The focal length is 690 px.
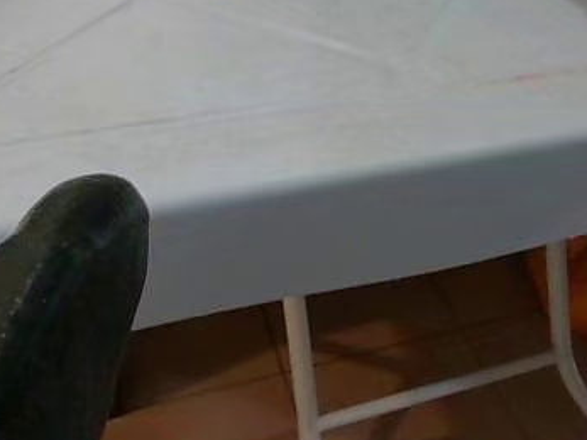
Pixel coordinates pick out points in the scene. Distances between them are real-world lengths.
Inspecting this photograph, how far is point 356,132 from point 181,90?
55 millimetres

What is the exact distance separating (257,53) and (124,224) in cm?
13.9

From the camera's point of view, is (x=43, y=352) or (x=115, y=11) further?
(x=115, y=11)

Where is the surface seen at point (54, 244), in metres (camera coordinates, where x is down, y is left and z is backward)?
(0.003, 0.026, -0.077)

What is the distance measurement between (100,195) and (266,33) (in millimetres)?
152

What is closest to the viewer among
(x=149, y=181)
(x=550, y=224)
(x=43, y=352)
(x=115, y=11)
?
(x=43, y=352)

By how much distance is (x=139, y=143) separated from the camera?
0.180 metres

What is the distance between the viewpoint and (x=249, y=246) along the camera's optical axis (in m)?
0.171

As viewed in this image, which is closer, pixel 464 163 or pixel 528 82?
pixel 464 163

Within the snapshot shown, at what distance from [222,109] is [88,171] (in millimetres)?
42

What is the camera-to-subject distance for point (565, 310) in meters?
0.817

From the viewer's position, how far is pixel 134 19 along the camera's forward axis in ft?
0.783

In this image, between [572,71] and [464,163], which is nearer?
[464,163]

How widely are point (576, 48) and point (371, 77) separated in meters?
0.072

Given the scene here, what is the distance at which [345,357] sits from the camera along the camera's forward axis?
3.334ft

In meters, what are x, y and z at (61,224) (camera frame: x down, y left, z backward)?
(0.000, 0.027, -0.081)

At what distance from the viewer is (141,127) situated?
0.609ft

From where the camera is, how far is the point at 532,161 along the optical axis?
0.179 metres

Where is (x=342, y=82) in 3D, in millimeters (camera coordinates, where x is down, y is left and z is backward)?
(-41, -15, -204)

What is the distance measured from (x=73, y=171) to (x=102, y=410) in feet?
0.316

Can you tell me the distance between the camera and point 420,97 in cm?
19.6

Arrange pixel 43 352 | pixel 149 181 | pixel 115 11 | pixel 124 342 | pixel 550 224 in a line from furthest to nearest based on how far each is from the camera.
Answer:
pixel 115 11
pixel 550 224
pixel 149 181
pixel 124 342
pixel 43 352

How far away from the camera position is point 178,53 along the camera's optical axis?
8.63 inches
